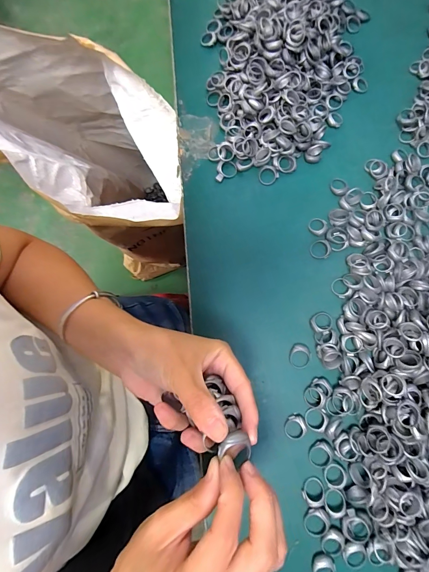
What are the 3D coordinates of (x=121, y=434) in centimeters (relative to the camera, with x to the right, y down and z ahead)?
(-10.6, 17.3, 40.4)

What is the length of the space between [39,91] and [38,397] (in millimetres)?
587

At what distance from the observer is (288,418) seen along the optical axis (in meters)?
0.33

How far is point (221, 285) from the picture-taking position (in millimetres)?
359

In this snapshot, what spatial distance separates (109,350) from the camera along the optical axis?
0.27 m

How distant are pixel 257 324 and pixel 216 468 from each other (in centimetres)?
16.7

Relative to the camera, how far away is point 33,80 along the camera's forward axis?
0.54 m

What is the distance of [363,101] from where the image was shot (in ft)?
1.22

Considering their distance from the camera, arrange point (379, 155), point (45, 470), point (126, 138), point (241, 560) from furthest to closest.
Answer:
point (126, 138), point (379, 155), point (45, 470), point (241, 560)

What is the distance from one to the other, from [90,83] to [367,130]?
1.674ft

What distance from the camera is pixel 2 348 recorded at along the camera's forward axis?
24.0 cm

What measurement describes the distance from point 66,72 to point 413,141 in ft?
1.94

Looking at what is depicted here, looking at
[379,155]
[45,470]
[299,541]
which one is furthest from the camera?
[379,155]

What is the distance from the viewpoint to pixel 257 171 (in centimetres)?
36.8

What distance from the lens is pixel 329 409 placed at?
0.32 meters

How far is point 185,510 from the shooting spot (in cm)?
20.8

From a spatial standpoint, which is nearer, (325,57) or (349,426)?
(349,426)

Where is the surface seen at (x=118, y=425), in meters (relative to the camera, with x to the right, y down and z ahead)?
(-0.110, 0.162, 0.403)

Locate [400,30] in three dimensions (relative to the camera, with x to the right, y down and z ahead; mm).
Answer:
(281, -386, 381)

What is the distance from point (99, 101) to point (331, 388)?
671 mm

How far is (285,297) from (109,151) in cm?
75.3

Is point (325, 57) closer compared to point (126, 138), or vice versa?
point (325, 57)
